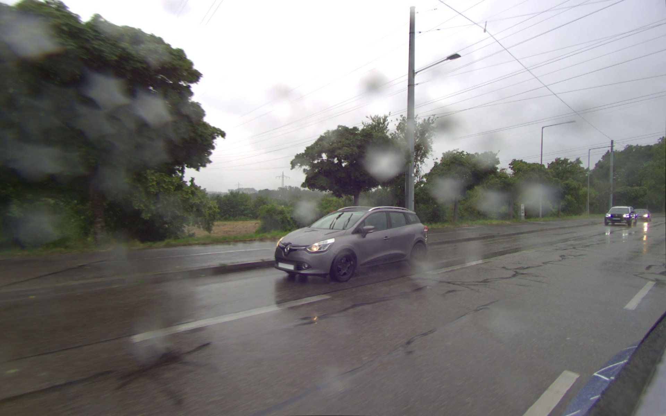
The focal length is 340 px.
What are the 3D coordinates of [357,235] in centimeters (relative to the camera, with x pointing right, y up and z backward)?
(60, -62, -703)

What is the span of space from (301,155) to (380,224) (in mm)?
8247

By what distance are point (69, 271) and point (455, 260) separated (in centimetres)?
879

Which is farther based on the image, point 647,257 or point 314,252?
point 647,257

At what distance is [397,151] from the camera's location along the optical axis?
15312mm

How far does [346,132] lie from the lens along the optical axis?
554 inches

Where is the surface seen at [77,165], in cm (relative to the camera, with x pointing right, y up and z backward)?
(-638, 93, -875)

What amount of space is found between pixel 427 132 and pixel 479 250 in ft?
44.5

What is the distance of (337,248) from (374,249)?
42.8 inches

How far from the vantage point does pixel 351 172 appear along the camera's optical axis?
14.6 m

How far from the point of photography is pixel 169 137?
969cm

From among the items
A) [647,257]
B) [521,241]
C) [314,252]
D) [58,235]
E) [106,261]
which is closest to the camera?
[314,252]

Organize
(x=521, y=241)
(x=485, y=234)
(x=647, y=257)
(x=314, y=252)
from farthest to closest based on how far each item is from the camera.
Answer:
(x=485, y=234) > (x=521, y=241) > (x=647, y=257) > (x=314, y=252)

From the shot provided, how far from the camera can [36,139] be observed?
8221 millimetres

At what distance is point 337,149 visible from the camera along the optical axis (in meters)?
13.7

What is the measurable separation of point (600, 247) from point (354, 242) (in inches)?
436

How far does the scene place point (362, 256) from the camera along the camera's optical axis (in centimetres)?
719

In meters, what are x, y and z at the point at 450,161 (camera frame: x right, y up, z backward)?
(7.31, 2.43, -20.58)

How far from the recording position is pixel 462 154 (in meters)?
20.6

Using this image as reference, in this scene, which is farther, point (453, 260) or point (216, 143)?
point (216, 143)

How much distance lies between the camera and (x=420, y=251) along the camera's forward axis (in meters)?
8.51

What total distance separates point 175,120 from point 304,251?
548 centimetres
